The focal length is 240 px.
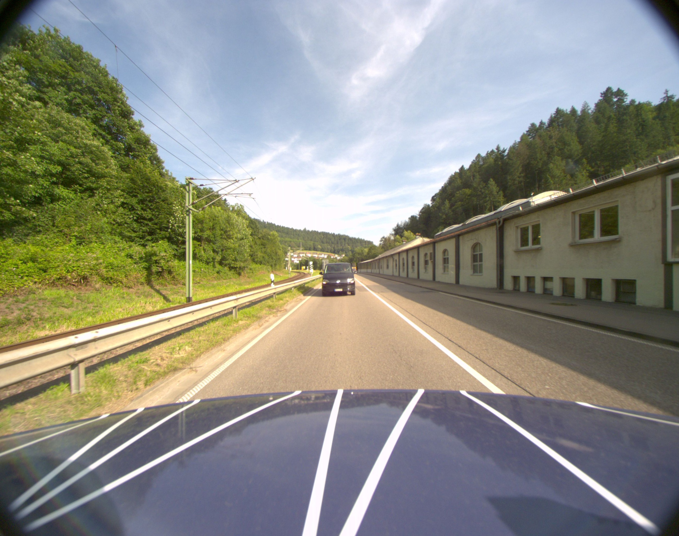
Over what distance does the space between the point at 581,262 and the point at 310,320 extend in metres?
10.5

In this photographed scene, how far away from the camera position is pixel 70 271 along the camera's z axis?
528 inches

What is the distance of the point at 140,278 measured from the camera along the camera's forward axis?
18001 millimetres

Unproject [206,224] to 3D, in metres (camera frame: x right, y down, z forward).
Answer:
(-16.92, -5.78, 29.94)

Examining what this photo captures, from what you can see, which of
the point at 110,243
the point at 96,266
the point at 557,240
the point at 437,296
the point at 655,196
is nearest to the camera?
the point at 655,196

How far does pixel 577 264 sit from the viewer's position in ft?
30.4

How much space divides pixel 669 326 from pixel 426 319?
5.36 metres

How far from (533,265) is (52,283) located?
2429 cm

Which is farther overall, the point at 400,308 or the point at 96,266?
the point at 96,266

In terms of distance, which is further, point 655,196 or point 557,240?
point 557,240

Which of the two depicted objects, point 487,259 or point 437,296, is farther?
point 487,259

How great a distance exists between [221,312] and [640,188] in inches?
498

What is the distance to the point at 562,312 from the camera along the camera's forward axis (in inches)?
293

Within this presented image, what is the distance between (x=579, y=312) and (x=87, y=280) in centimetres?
2380

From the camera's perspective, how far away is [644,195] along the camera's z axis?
7.18m

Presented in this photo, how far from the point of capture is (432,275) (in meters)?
24.5

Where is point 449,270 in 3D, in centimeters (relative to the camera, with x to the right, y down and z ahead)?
(930, -3, 2033)

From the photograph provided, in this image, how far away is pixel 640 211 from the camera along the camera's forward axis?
7287 mm

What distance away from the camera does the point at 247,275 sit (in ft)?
124

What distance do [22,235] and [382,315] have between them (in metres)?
23.2

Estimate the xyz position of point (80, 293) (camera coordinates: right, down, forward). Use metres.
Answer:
(-14.66, 1.27, 13.44)

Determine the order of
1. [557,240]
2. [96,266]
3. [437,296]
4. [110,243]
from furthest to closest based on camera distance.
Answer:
[110,243] → [96,266] → [437,296] → [557,240]

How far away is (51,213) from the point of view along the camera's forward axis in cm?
1886
